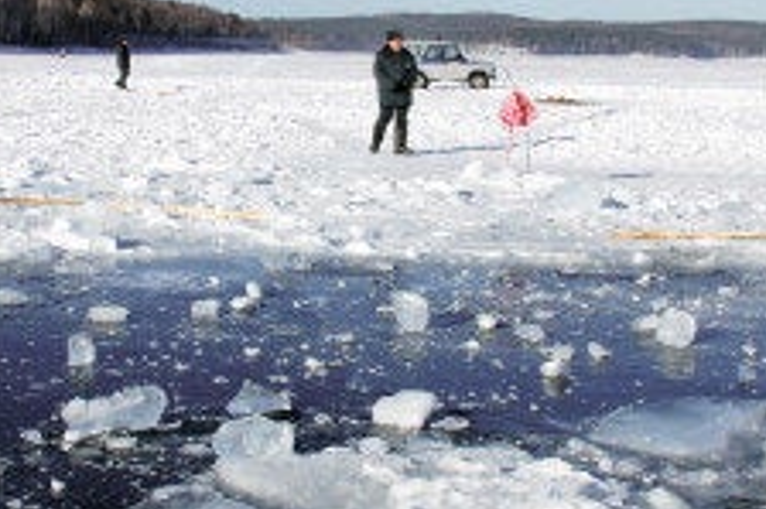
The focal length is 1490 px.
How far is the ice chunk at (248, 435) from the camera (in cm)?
493.8
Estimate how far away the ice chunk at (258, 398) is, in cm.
568.8
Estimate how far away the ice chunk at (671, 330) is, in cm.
702.5
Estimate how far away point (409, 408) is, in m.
5.467
